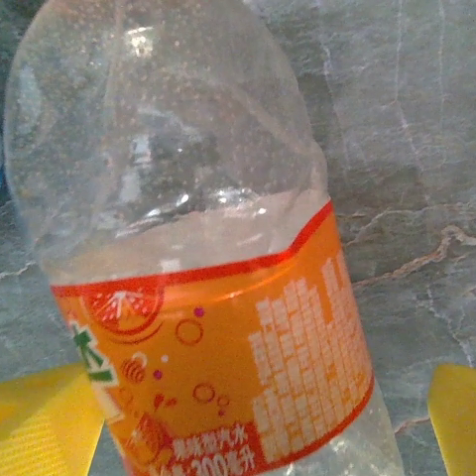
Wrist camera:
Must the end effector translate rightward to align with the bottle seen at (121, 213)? no
